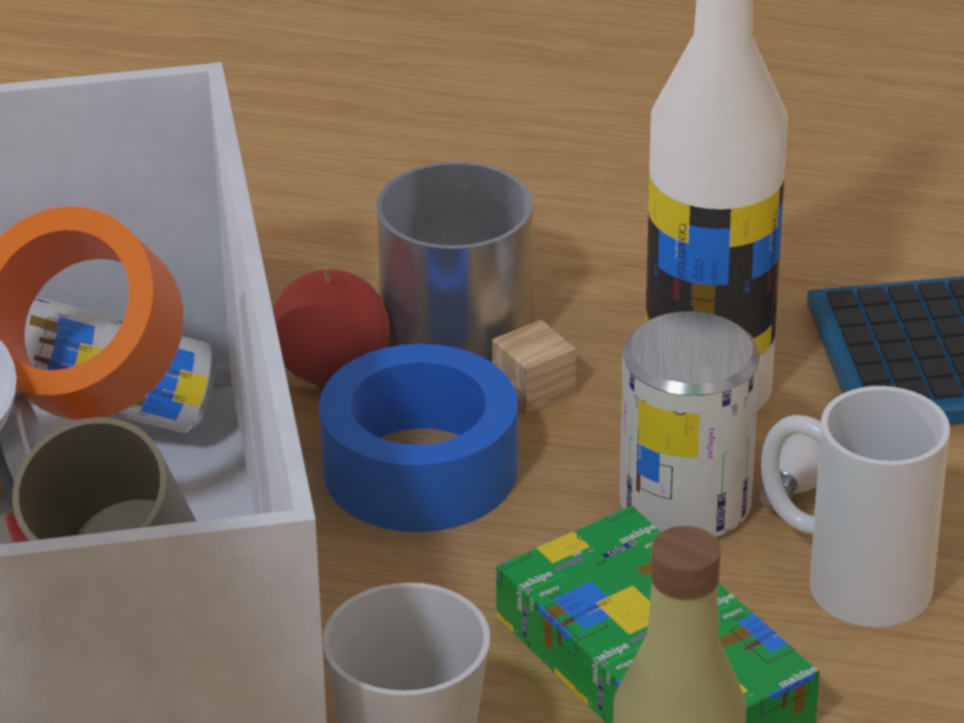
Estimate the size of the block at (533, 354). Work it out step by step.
Actual span: about 4.7 cm
Endpoints: (522, 327), (553, 402)
Span in pixels = sqrt((553 - 522)^2 + (402 - 327)^2) = 81 px
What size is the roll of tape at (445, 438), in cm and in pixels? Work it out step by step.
Actual span: about 10.9 cm
Endpoints: (321, 438), (517, 438)
Span in pixels = 517 - 321 = 196 px
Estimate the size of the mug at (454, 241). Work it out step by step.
Actual span: about 11.6 cm
Endpoints: (454, 161), (454, 346)
Span in pixels = 346 - 161 = 185 px
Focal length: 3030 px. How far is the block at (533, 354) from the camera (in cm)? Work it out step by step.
Distance = focal length * actual span / span in pixels = 3030 * 4.7 / 81 = 175.8 cm
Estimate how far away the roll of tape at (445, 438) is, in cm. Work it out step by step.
Distance = focal length * actual span / span in pixels = 3030 * 10.9 / 196 = 168.5 cm
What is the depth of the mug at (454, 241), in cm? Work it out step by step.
Distance = focal length * actual span / span in pixels = 3030 * 11.6 / 185 = 190.0 cm
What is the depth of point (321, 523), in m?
1.693
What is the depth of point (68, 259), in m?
1.609
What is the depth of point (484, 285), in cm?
175.7
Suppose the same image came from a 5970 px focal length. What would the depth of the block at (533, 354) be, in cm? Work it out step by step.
Distance = focal length * actual span / span in pixels = 5970 * 4.7 / 81 = 346.4 cm
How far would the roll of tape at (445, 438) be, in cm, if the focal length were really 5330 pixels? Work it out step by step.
Distance = focal length * actual span / span in pixels = 5330 * 10.9 / 196 = 296.4 cm
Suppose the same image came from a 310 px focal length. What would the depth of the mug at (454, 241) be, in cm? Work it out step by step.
Distance = focal length * actual span / span in pixels = 310 * 11.6 / 185 = 19.4 cm
